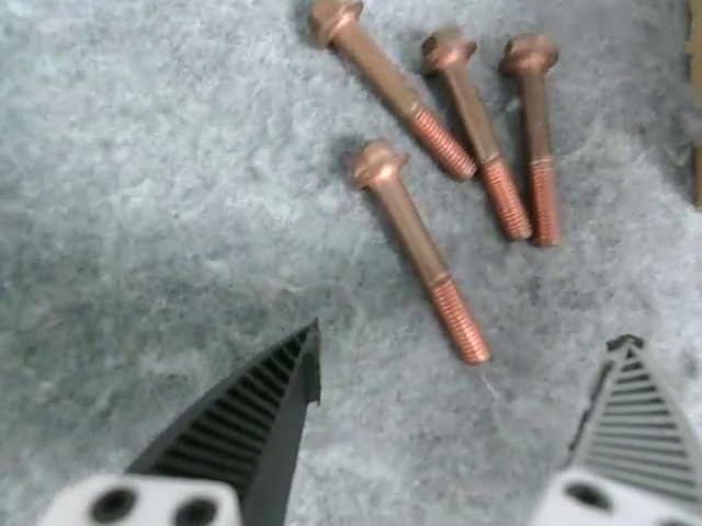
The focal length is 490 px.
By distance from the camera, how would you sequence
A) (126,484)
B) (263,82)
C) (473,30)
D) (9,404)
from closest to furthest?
(126,484)
(9,404)
(263,82)
(473,30)

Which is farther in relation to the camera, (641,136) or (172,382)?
(641,136)

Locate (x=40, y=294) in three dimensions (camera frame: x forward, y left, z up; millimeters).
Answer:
(134, 84, -9)

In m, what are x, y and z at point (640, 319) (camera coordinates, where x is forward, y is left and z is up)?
(0.176, -0.102, -0.021)

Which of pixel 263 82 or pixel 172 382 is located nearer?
pixel 172 382

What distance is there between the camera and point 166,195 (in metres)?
0.148

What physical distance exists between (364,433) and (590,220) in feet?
0.367

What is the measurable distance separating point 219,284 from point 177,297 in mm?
12

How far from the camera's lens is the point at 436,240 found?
0.165 meters

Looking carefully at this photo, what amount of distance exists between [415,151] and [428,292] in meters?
0.050

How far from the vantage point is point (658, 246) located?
185 millimetres

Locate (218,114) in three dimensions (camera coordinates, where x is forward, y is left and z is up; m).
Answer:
(0.158, 0.042, 0.047)

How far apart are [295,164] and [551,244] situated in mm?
91

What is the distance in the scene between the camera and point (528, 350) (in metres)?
0.163

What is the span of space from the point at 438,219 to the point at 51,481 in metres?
0.133

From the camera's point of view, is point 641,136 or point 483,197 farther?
point 641,136

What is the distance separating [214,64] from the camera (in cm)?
16.2

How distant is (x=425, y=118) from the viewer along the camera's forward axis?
168 millimetres

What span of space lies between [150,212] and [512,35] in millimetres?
150

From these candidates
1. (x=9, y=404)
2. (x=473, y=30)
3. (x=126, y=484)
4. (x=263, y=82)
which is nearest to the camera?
(x=126, y=484)

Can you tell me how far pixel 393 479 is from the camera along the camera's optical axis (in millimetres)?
144

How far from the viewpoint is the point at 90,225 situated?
14.1 cm

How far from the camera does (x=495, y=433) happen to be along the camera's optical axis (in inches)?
6.07
